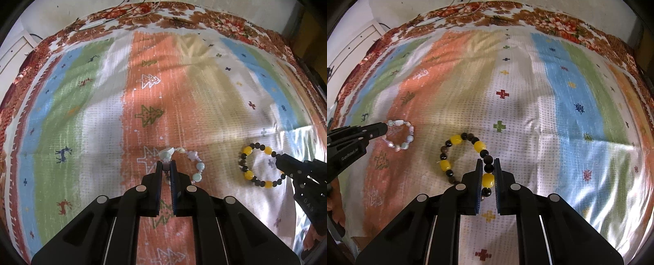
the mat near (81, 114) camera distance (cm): 17
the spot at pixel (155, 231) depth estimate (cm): 11
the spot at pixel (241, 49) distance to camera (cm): 33
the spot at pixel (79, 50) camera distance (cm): 28
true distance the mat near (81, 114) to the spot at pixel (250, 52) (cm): 58
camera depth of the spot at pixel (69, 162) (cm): 14
